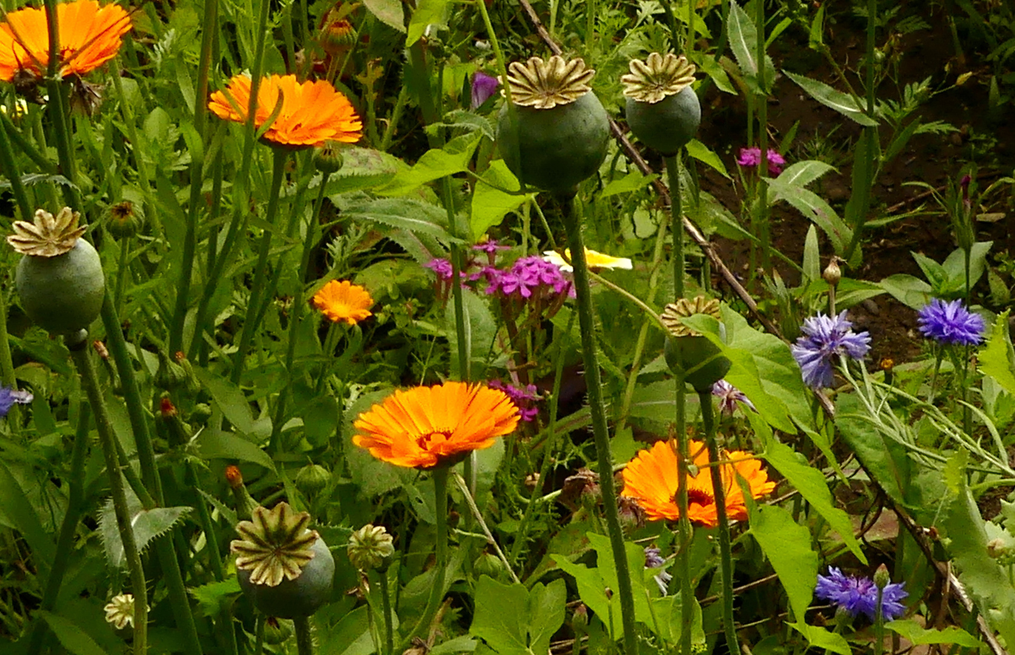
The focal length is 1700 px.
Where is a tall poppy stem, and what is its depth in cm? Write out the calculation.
Location: (723, 520)
Edge pixels: (706, 390), (735, 654)
Apparent span = sqrt((735 - 706)^2 + (654 - 390)^2) = 266 px
Physical span ≈ 10.1 cm
Depth = focal length * physical span / apparent span = 1700 * 10.1 / 266 = 64.5 cm
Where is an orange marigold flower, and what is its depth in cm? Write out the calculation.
Location: (435, 424)
Edge pixels: (352, 439), (517, 410)
Apparent span = sqrt((517 - 352)^2 + (439 - 410)^2) = 168 px
Physical span ≈ 7.0 cm
Depth = focal length * physical span / apparent span = 1700 * 7.0 / 168 = 70.8 cm
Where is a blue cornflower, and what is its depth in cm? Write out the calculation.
Location: (861, 595)
Edge pixels: (817, 584), (905, 606)
Apparent span = sqrt((905 - 817)^2 + (606 - 584)^2) = 91 px
Physical span ≈ 4.5 cm
Depth = focal length * physical span / apparent span = 1700 * 4.5 / 91 = 84.1 cm
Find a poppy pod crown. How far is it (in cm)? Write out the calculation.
Location: (552, 124)
Edge pixels: (546, 60), (560, 195)
Apparent span = sqrt((560 - 546)^2 + (195 - 60)^2) = 136 px
Physical span ≈ 4.2 cm
Depth = focal length * physical span / apparent span = 1700 * 4.2 / 136 = 52.5 cm
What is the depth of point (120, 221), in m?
0.770
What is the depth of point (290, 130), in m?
0.827
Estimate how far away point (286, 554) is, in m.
0.539
